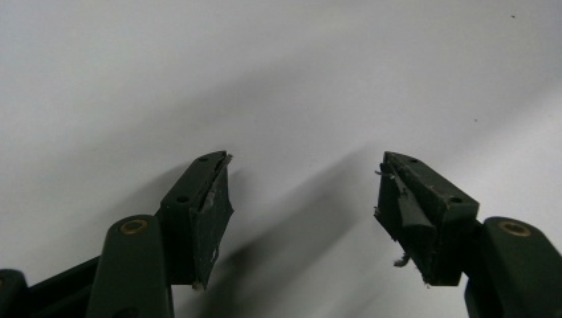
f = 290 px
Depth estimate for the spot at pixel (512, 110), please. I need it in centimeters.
Depth: 15.2 centimeters.
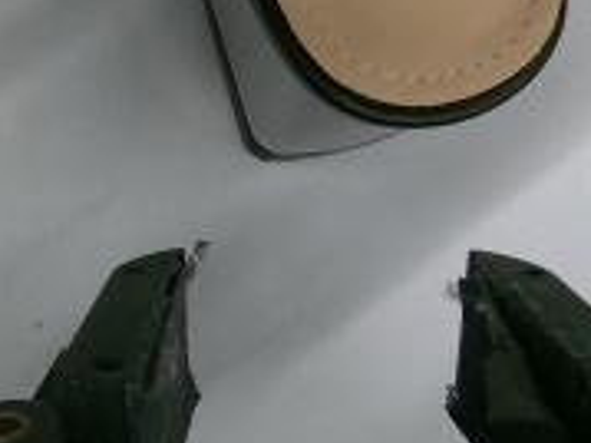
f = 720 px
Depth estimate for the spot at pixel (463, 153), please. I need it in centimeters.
Depth: 17.4 centimeters.
